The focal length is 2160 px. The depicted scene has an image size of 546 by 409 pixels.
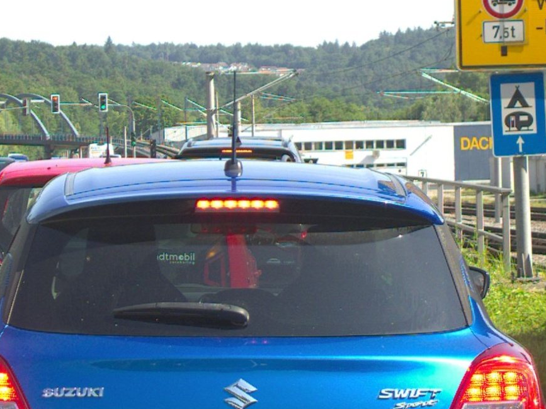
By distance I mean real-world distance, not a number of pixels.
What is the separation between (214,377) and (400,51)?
14408mm

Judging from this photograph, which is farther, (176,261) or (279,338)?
(176,261)

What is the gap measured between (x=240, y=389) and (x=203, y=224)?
0.44 meters

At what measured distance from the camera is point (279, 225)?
5.58 meters

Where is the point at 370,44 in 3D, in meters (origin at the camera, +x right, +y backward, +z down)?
(0.87, -19.38, -1.42)

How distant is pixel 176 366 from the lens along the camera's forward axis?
528cm

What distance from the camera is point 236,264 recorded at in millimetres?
5401

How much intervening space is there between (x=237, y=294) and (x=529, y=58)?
46.7 ft

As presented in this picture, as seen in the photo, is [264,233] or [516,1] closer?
[264,233]

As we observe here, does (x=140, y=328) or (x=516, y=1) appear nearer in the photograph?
(x=140, y=328)

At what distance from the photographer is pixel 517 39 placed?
19.3m

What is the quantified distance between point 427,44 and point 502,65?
684mm

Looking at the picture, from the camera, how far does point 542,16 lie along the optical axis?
19.3 m

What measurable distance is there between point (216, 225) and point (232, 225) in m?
0.04

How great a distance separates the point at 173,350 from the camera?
5.38m

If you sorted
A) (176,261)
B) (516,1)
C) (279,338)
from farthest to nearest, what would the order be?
1. (516,1)
2. (176,261)
3. (279,338)

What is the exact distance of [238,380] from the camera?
5.29 m

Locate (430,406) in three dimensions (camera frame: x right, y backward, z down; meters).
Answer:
(0.39, -5.33, 0.49)

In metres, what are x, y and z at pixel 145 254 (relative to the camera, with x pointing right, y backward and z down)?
(-0.38, -6.39, 0.15)

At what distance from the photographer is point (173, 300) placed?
21.5 feet

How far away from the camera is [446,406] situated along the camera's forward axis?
5339 millimetres

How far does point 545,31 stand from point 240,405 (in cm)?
1440

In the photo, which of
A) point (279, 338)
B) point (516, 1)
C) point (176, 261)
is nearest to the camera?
point (279, 338)
